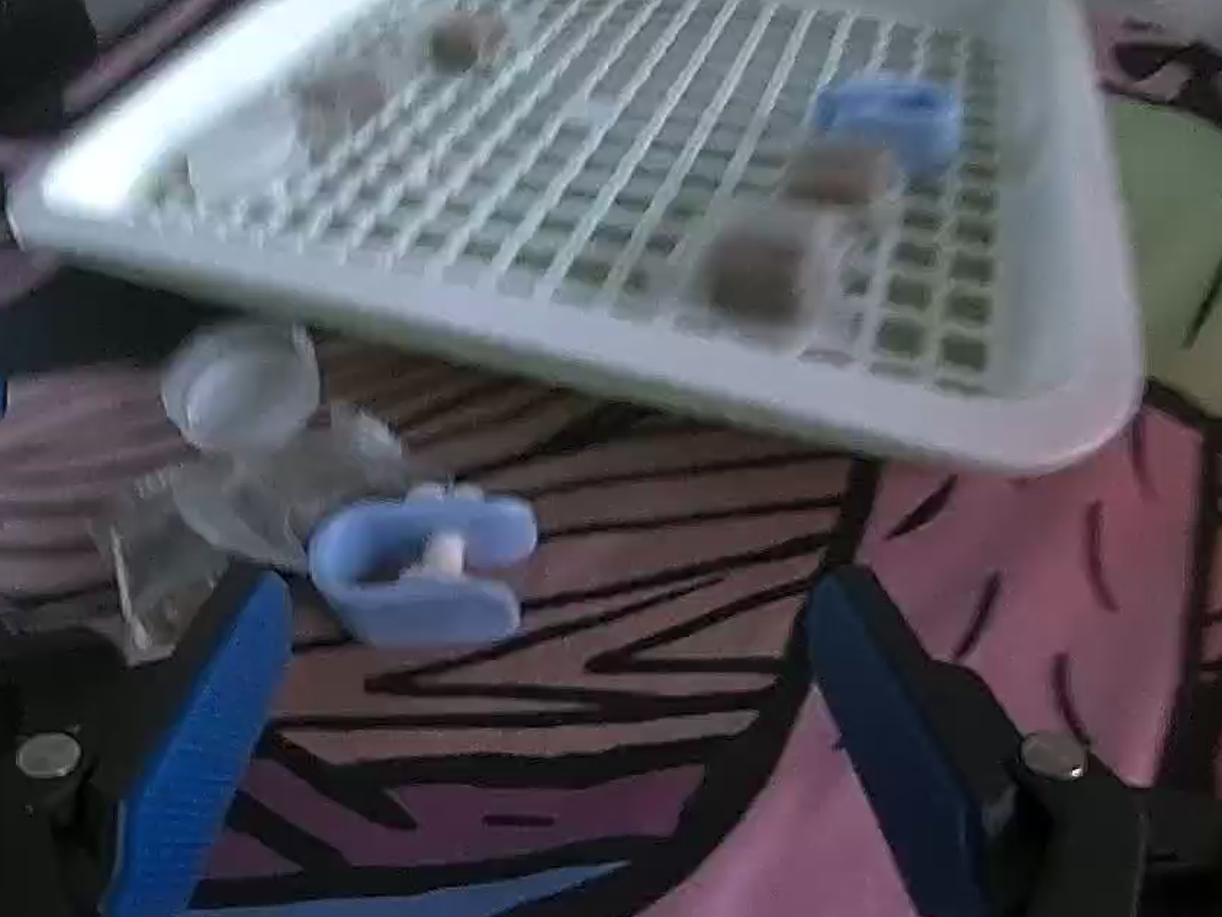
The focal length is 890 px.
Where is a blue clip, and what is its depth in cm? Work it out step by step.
Location: (372, 541)
Endpoints: (420, 496), (430, 645)
Apparent size = sqrt((430 - 420)^2 + (645 - 496)^2) = 149 px
True size: about 2.9 cm
Depth = focal length * true size / apparent size = 890 * 2.9 / 149 = 17.3 cm
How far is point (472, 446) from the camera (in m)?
0.202
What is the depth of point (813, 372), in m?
0.158
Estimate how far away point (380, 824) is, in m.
0.140
